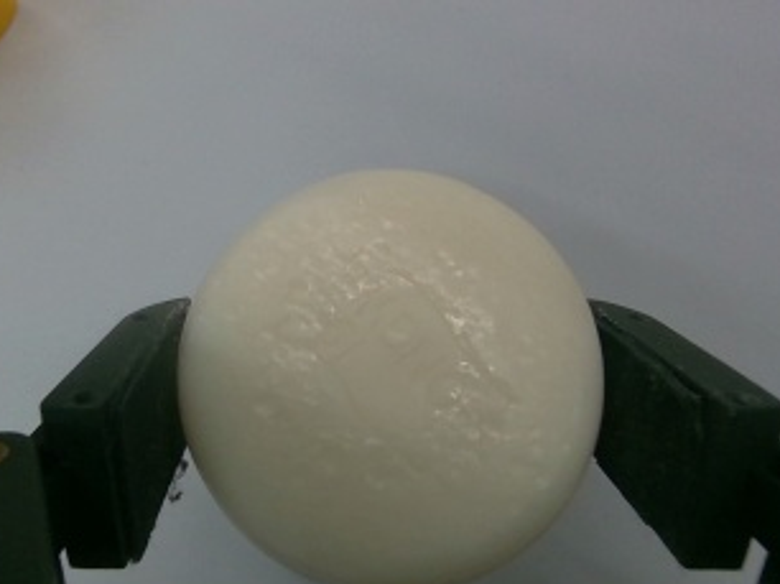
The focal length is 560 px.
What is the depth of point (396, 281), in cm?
7.8
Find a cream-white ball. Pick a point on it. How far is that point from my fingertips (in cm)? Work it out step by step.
Where the fingertips would meet: at (381, 337), depth ≈ 11.2 cm
Cream-white ball: at (388, 376), depth ≈ 7.7 cm
Forward = object depth - fingertip depth = 7.7 - 11.2 = -3.5 cm
Right of the fingertips ≈ -0.2 cm
Down from the fingertips ≈ 0.3 cm
Straight-line distance = sqrt(forward^2 + right^2 + down^2) = sqrt((-3.5)^2 + (-0.2)^2 + 0.3^2) = 3.5 cm
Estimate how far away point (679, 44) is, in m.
0.15
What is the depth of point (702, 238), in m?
0.13
